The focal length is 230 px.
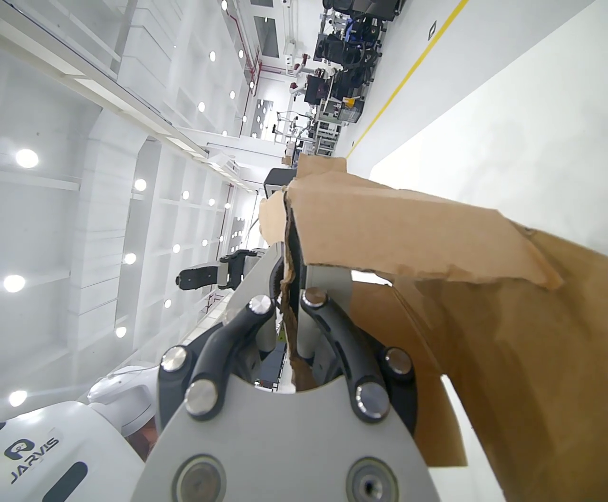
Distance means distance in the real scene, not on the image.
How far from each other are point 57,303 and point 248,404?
16.578ft

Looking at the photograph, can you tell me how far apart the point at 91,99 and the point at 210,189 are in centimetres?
320.3

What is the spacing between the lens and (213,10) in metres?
4.45

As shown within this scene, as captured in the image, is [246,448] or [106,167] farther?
[106,167]

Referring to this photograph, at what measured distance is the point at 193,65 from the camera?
4483mm

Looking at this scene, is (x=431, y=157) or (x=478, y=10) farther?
(x=478, y=10)

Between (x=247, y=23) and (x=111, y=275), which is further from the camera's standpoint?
(x=247, y=23)

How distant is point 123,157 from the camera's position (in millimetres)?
3842

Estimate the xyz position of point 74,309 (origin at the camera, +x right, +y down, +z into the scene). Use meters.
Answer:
(-3.649, 1.195, 3.346)

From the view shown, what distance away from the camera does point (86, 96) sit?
2.99 metres

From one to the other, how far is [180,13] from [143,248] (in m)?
4.50

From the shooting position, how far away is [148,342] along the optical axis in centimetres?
456.2

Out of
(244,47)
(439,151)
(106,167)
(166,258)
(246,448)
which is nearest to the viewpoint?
(246,448)

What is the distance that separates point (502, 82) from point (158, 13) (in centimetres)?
558.5

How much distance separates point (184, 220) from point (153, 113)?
7.888 feet

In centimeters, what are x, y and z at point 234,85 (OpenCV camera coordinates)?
(-173.2, -391.8, 576.1)

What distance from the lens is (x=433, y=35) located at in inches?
58.15

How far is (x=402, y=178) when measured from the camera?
1.516 ft

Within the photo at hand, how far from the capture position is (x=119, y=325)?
406.7cm

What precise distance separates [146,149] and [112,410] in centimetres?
520.8

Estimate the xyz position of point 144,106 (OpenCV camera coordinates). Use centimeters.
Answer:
(-249.4, -206.2, 343.3)

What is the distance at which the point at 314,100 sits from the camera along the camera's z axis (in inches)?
121.99

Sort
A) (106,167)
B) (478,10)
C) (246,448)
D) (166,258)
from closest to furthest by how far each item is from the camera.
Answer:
(246,448), (478,10), (106,167), (166,258)
